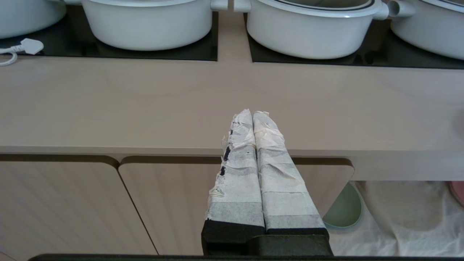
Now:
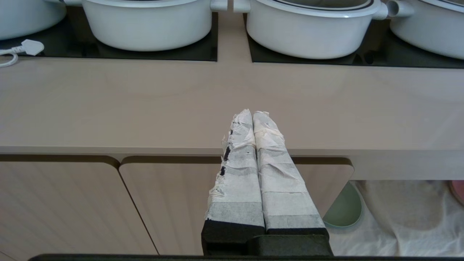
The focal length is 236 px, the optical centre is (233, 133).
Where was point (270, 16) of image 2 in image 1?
[271, 15]
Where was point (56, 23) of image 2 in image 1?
[55, 22]
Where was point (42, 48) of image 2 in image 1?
[41, 47]
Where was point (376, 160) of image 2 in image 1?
[376, 161]
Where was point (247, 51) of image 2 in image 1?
[247, 51]
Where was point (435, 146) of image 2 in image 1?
[436, 147]
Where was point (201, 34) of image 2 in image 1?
[201, 33]
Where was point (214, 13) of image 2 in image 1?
[214, 12]
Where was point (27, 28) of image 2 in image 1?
[26, 27]
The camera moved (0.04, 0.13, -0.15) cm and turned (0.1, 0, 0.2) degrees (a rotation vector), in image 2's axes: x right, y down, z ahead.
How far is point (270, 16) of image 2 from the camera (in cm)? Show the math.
Same point in image 1: (271, 15)
Lens distortion: small
Corrected for the turn = (271, 15) rotated by (-0.1, 0, -0.2) degrees = (271, 15)
Shift in x = 271 − 270 = 1 px, too small to triangulate
Depth by eye ≈ 54.1 cm
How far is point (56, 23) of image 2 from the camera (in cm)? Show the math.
Same point in image 1: (55, 22)
Lens distortion: small
Corrected for the turn = (55, 22) rotated by (-0.1, 0, -0.2) degrees = (55, 23)
Shift in x = 55 − 56 = -1 px, too small to triangulate
Depth by eye ≈ 64.4 cm
